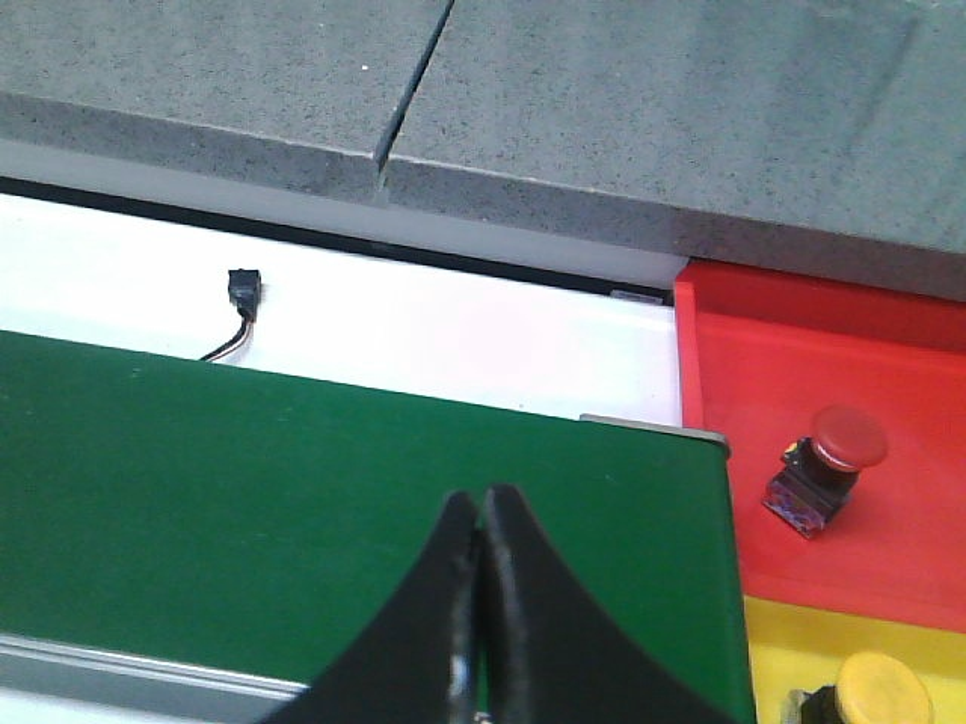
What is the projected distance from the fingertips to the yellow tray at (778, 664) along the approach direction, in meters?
About 0.199 meters
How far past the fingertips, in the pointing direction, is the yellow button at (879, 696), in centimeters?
About 13.3 centimeters
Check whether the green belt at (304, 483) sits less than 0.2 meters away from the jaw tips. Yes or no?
No
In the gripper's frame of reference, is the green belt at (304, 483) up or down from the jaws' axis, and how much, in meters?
0.112 meters down
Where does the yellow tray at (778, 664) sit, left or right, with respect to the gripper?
Right
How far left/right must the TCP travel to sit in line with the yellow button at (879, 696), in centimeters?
15.5 centimeters to the right
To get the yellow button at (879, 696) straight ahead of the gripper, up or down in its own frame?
Down
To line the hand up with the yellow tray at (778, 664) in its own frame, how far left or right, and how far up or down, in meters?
0.146 meters to the right, 0.212 meters down
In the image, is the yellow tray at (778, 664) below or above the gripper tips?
Below
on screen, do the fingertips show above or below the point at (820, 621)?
Above
